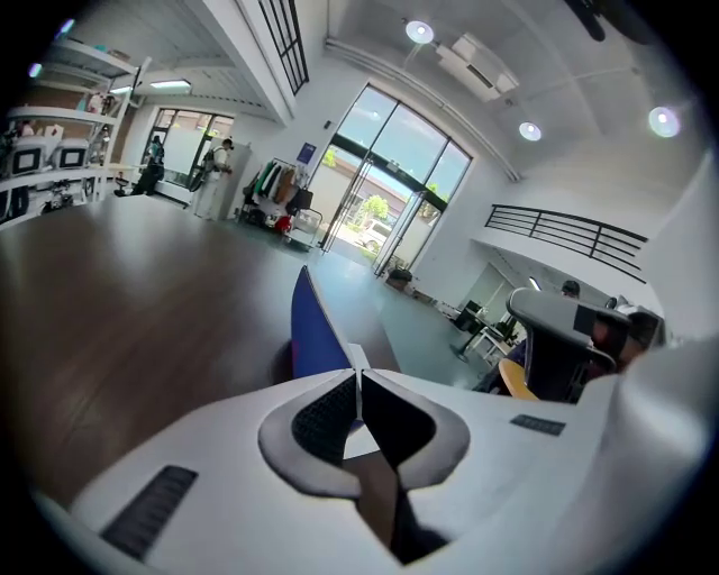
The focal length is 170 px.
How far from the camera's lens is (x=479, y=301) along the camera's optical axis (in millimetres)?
5178

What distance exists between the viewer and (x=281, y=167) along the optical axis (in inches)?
110.47

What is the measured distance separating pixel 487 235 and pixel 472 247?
1.910 ft

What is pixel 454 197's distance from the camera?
377.2cm

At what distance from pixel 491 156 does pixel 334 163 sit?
4357 mm

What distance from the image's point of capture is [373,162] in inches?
134.82

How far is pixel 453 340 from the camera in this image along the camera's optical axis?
10.189 ft

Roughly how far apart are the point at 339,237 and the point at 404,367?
344.9cm

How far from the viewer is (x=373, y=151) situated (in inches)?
130.69

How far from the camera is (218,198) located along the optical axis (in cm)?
262.6

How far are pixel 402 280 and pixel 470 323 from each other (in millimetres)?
2754

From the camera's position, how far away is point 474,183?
358.1cm

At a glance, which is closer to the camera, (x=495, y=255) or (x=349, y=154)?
(x=349, y=154)

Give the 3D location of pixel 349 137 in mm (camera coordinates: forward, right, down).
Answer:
(3110, -144, -3418)

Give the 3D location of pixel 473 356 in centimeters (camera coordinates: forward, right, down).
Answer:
(290.9, 238.4, 141.0)
